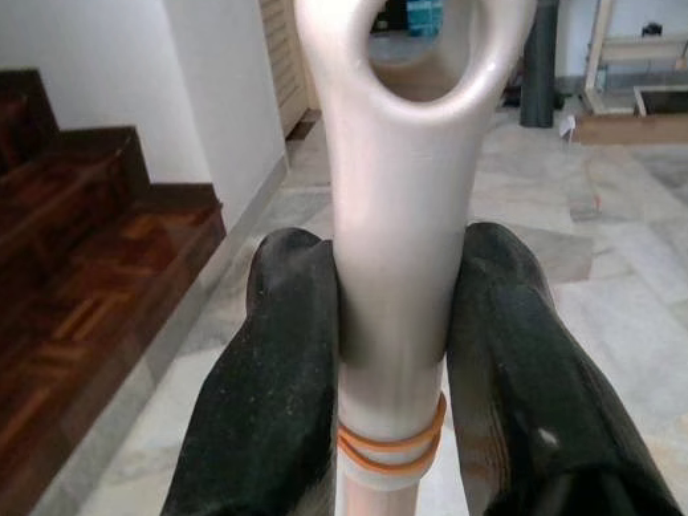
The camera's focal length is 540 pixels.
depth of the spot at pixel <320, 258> 8.8 centimetres.
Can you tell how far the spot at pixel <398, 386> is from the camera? 9.6 centimetres.
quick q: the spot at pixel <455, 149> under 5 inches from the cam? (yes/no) Yes.
